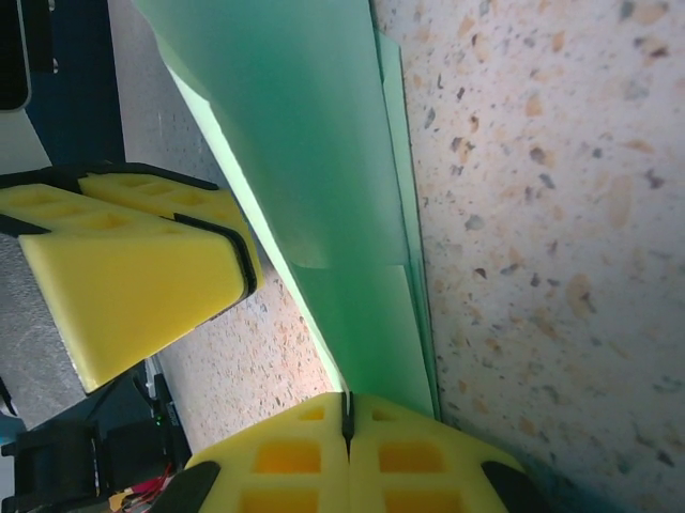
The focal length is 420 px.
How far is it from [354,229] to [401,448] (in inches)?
1.66

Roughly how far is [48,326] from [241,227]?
0.147ft

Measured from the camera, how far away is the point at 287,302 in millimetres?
142

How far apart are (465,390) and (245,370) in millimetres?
143

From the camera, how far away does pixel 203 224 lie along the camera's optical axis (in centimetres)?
10.0

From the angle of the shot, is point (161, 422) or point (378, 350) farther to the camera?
point (161, 422)

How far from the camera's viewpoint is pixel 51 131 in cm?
59.6

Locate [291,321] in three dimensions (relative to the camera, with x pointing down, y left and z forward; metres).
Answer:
(0.020, 0.018, 0.141)

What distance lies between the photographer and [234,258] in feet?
0.30

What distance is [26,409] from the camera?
0.10 metres

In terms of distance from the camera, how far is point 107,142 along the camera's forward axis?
628mm

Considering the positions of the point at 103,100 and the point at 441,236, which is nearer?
the point at 441,236

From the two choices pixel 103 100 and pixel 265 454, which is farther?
pixel 103 100

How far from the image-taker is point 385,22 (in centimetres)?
8.1

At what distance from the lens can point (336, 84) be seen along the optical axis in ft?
0.27

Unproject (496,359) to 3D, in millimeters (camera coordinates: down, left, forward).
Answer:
(16, -25, 68)

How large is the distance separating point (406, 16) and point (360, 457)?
7.6 centimetres
